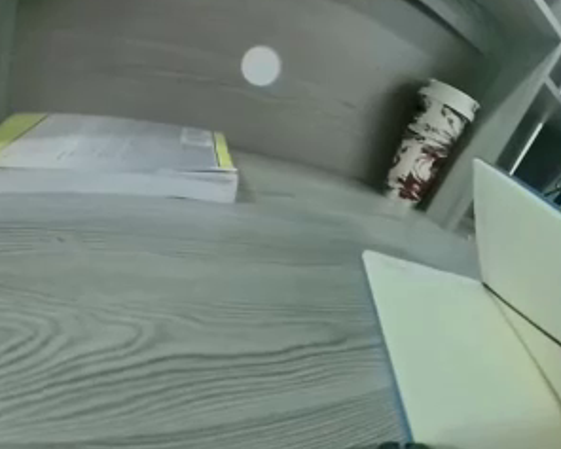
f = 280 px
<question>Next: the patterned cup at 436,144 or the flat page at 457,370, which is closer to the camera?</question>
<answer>the flat page</answer>
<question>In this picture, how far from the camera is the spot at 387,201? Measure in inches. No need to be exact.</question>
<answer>approx. 16 inches</answer>
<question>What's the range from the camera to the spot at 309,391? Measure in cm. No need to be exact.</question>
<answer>approx. 11 centimetres</answer>
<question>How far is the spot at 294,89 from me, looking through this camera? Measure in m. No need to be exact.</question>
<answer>approx. 0.39 metres</answer>
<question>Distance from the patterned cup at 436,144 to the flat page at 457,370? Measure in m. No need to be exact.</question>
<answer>approx. 0.33 metres</answer>
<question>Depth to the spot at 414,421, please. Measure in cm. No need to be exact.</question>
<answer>approx. 10 centimetres</answer>
